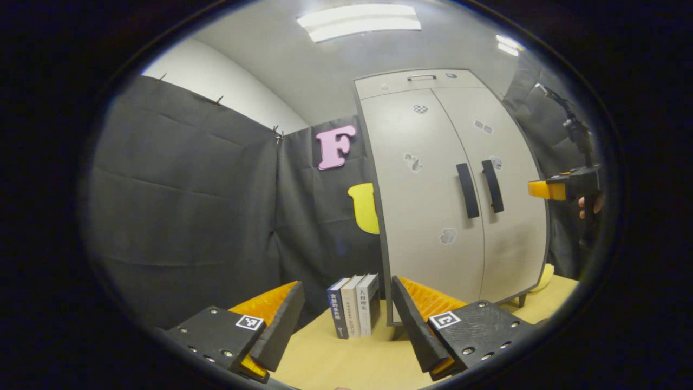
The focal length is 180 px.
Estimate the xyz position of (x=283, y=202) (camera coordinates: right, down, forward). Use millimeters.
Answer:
(-403, 39, 1108)

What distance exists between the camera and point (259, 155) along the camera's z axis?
3.493ft

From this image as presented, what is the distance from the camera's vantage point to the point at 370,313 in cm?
51.5

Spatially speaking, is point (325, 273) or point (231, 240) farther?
point (325, 273)

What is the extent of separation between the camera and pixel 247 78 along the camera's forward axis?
1.297 m

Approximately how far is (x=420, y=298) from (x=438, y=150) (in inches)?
18.44

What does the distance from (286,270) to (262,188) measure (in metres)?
0.639

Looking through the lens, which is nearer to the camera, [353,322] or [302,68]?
[353,322]

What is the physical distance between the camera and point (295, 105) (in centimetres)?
217.7

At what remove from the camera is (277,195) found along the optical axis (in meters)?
1.127

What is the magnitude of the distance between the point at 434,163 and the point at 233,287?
104.0 cm

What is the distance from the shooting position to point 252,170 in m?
0.981

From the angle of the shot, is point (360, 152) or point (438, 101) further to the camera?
point (360, 152)

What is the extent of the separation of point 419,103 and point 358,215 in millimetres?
742

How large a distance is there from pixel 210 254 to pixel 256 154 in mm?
781

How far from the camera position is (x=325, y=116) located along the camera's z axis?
8.335ft

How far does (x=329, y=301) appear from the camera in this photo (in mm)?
532

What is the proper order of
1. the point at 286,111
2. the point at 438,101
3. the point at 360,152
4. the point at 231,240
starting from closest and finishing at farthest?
the point at 438,101 → the point at 231,240 → the point at 360,152 → the point at 286,111

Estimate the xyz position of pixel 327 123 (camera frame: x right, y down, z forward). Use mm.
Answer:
(-129, -657, 1250)

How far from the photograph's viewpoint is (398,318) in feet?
1.328

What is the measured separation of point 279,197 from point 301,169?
0.271m

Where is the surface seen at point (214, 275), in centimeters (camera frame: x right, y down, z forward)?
(-60.7, 41.5, 55.8)

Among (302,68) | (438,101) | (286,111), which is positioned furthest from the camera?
(286,111)
